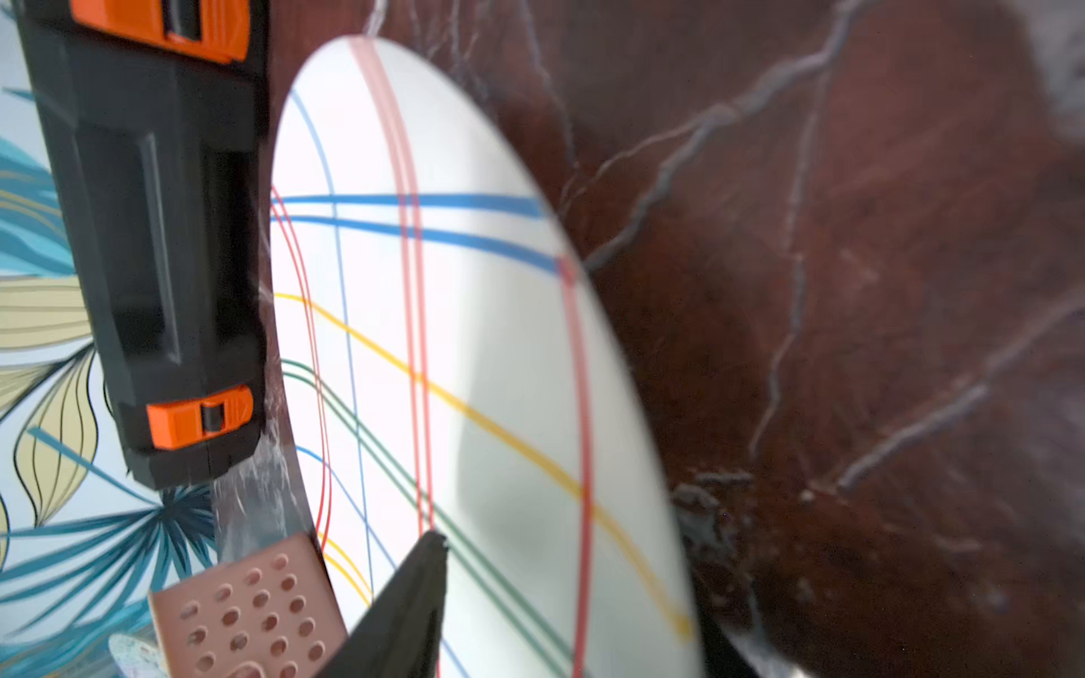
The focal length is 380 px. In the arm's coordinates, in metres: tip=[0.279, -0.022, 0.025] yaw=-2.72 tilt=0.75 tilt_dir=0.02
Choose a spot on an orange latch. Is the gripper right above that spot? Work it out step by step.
Orange latch: at (186, 422)
Spot straight below the gripper: (573, 517)
Offset right in the picture ≈ -0.276 m
Offset up in the picture ≈ -0.035 m, after correcting for the viewing angle (in raw pixels, the point is above the landing spot)
Picture right, in the arm's axes = (cos(yaw), sin(yaw)) = (cos(-2.72), sin(-2.72)) = (-0.912, -0.409)
Picture up, in the arm's axes = (-sin(yaw), cos(yaw)) = (0.409, -0.912)
Move = offset right × picture right + offset up × picture up = -0.276 × (-0.912, -0.409) + (-0.035) × (0.409, -0.912) = (0.237, 0.145) m
Goal = tip + move = (0.279, -0.022) + (0.237, 0.145) = (0.516, 0.123) m
Distance to move = √(0.237² + 0.145²) = 0.278 m
Lined up (within 0.02 m)? 0.278 ≥ 0.02, so no
